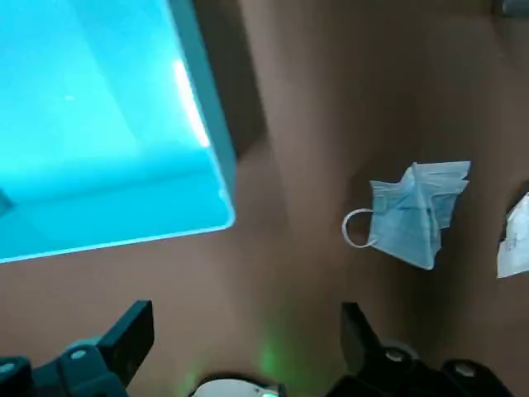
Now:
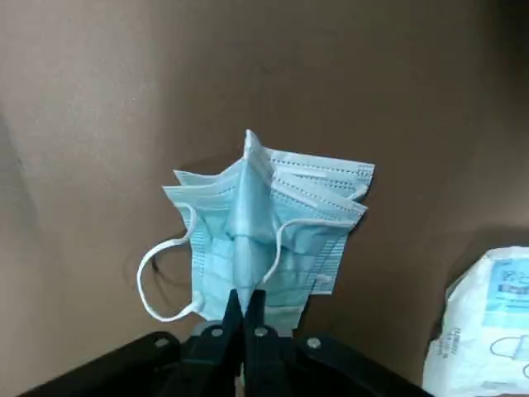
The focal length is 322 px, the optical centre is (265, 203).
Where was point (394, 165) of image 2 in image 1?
[472, 160]
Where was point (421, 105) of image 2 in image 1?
[484, 131]
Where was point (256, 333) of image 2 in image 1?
on the gripper
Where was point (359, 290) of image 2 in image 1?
[457, 223]
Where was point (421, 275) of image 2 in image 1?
[491, 209]
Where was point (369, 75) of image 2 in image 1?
[456, 124]
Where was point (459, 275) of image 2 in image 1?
[513, 206]
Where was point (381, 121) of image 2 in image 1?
[463, 142]
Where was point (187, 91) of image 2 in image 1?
[368, 148]
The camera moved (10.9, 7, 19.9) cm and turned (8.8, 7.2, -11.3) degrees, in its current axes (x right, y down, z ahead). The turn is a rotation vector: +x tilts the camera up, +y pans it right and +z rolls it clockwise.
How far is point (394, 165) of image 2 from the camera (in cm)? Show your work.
Match in image 1: (472, 160)
Lens distortion: small
With the camera's turn undone = (472, 160) rotated by (-8.8, -7.2, 11.3) degrees = (418, 245)
Shift in y = 245 - 165 = 80 px
Pixels from centre = 245 - 203 = 42 px
Depth = (focal length * move down - pixels from centre * move ahead) / shift = (322 * 7 - 42 * 19.9) / 80 = (2254 - 835.8) / 80 = 1418.2 / 80 = 17.7 cm
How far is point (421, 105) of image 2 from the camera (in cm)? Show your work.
Match in image 1: (484, 131)
Lens distortion: small
With the camera's turn undone = (484, 131) rotated by (-8.8, -7.2, 11.3) degrees = (431, 221)
Shift in y = 221 - 105 = 116 px
Pixels from centre = 221 - 203 = 18 px
Depth = (focal length * move down - pixels from centre * move ahead) / shift = (322 * 7 - 18 * 19.9) / 116 = (2254 - 358.2) / 116 = 1895.8 / 116 = 16.3 cm
